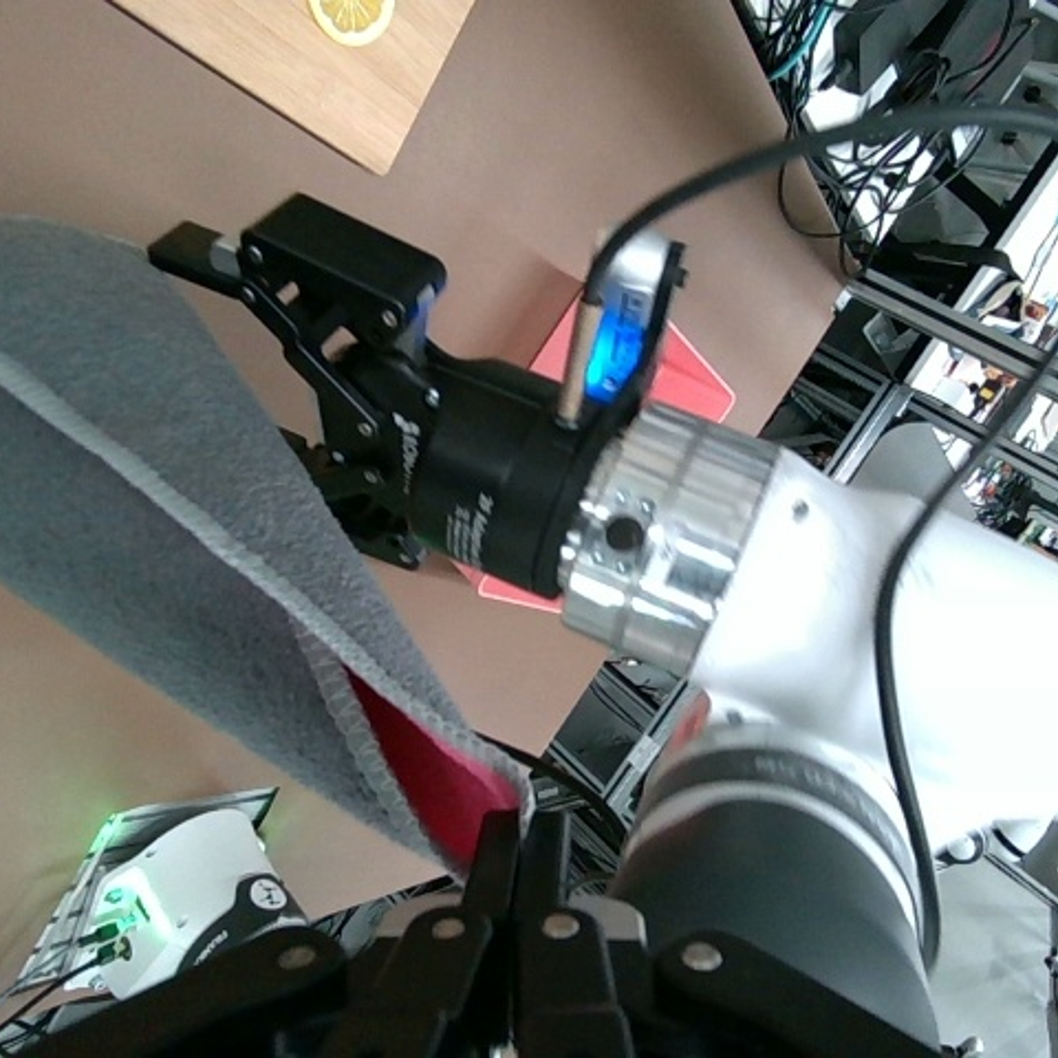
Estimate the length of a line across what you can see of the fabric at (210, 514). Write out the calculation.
True size: about 7.8 cm
Edges: (113, 658), (271, 424)
Apparent size = sqrt((271 - 113)^2 + (658 - 424)^2) = 282 px
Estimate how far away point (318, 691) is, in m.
0.207
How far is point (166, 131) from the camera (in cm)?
49.5
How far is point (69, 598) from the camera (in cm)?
24.1
